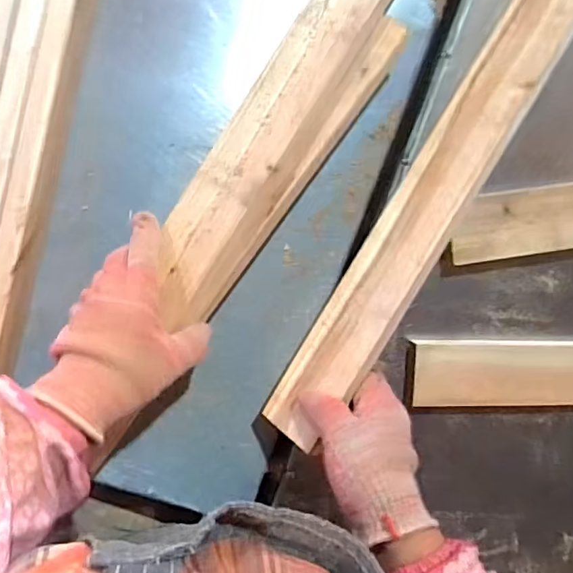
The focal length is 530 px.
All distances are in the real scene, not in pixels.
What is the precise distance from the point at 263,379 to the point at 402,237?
0.603ft

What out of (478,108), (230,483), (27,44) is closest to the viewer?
(27,44)

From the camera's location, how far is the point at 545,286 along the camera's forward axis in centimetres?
52.1

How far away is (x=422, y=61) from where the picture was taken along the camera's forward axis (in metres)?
0.483

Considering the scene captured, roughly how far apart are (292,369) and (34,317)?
0.755 ft

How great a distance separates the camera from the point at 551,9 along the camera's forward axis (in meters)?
0.447

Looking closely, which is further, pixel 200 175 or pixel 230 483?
pixel 230 483

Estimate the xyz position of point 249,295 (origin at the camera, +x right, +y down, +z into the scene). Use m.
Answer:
(-0.034, 0.008, 0.495)

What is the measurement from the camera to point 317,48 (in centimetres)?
43.4

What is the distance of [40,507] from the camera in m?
0.330

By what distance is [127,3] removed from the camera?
443mm

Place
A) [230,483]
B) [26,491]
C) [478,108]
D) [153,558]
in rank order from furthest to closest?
[230,483]
[478,108]
[26,491]
[153,558]

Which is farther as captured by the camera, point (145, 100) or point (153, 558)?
point (145, 100)

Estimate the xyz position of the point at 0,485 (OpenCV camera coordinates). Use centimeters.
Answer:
(-16.6, 11.6, 30.8)

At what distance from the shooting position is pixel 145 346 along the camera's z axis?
0.387 metres

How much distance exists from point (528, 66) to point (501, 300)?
0.211m

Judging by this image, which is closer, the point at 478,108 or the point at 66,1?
the point at 66,1

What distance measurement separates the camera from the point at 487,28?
47.1 centimetres

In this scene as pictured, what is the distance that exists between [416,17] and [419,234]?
8.07 inches

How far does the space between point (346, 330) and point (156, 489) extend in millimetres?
239

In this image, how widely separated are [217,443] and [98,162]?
0.280m

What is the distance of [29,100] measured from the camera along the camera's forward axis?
393 millimetres

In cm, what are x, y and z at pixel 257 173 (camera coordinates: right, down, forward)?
(-2.4, -9.1, 42.7)
